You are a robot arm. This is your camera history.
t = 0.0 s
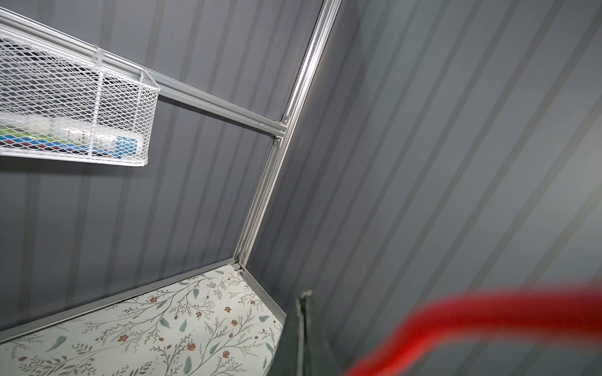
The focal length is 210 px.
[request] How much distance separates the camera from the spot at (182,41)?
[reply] It's 379 mm away.
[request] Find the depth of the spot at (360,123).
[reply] The spot at (360,123) sits about 536 mm away.
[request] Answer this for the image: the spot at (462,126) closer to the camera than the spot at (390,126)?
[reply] yes
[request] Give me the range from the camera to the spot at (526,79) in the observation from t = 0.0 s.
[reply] That's 368 mm.
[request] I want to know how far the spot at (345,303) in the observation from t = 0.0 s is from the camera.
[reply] 560 mm from the camera.
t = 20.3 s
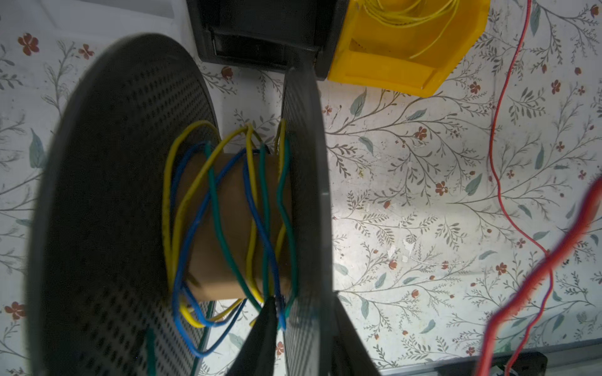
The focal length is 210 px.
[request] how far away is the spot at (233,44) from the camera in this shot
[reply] It's about 184 mm away.
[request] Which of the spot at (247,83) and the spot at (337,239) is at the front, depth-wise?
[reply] The spot at (247,83), I think.
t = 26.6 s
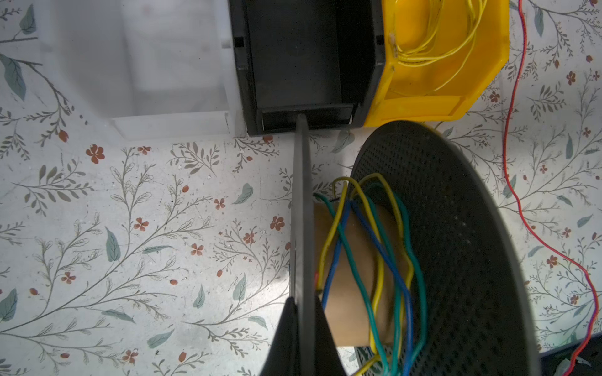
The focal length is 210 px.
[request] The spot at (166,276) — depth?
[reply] Looks like 234 mm.
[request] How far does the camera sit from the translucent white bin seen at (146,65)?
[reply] Maybe 213 mm.
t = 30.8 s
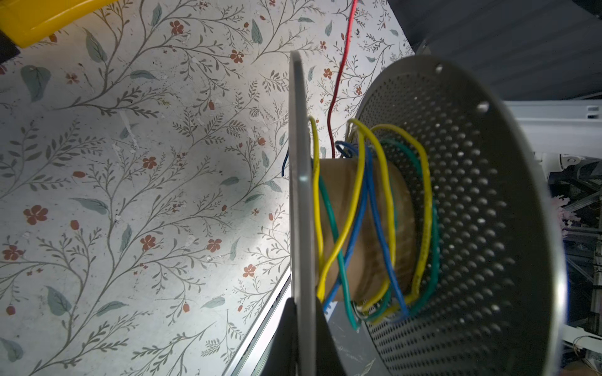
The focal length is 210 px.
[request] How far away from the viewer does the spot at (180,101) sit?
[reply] 268 mm, roughly.
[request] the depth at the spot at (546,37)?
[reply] Around 429 mm.
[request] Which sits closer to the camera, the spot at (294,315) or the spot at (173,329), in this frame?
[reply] The spot at (294,315), it seems.
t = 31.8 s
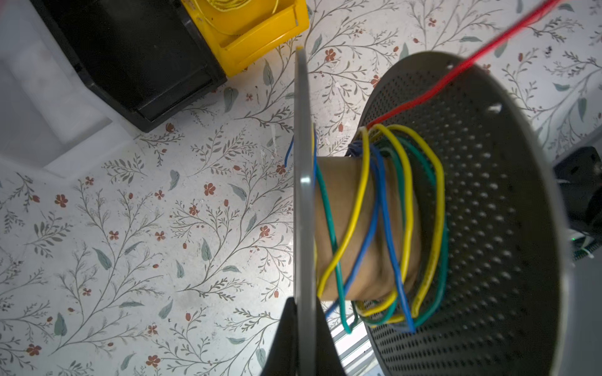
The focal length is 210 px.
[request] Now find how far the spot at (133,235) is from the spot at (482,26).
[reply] ~572 mm
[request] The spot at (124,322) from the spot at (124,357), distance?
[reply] My estimate is 50 mm.
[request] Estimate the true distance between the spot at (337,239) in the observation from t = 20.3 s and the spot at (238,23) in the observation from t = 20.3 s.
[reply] Somewhere around 251 mm.
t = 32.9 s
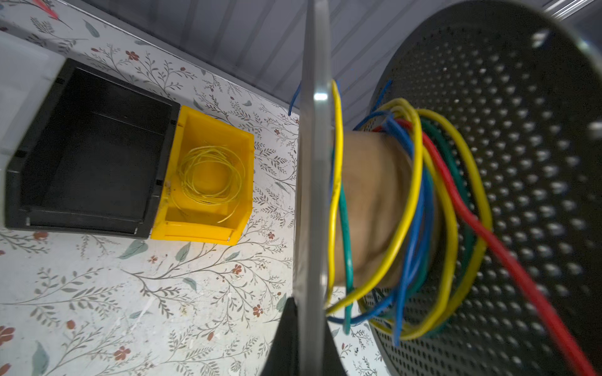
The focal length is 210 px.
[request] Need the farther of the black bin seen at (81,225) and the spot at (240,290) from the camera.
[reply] The spot at (240,290) is the more distant one.
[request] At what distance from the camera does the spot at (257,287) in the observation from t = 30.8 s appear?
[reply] The camera is 317 mm from the spot at (257,287) in the observation from t = 30.8 s.
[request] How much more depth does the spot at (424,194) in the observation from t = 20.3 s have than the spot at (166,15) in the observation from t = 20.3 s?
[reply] 109 mm farther.
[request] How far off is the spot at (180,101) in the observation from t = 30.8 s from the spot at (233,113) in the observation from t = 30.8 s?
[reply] The distance is about 65 mm.
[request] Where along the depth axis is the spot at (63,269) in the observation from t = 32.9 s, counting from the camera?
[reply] Its depth is about 245 mm.
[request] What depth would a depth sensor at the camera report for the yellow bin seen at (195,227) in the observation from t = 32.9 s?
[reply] About 308 mm.
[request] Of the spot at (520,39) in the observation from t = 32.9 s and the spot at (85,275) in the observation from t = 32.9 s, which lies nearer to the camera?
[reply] The spot at (520,39) in the observation from t = 32.9 s, I think.
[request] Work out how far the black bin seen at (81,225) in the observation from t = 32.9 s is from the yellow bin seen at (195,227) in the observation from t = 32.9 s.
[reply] Straight line: 119 mm.
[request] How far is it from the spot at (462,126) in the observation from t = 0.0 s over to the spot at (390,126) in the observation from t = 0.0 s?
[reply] They're about 137 mm apart.
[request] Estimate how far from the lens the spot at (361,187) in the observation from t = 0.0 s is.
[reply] Looks like 534 mm.
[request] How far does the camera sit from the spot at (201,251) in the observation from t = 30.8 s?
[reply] Somewhere near 279 mm.
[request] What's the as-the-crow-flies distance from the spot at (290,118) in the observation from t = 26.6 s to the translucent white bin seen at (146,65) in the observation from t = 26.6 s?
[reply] The distance is about 156 mm.
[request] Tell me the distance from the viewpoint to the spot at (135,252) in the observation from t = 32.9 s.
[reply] Its depth is about 290 mm.
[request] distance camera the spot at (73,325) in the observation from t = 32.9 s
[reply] That's 237 mm.
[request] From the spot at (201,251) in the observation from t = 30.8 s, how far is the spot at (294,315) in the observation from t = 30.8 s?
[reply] About 241 mm apart.
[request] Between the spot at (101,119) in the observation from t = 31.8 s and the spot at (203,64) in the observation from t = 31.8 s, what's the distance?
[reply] About 165 mm, straight-line.
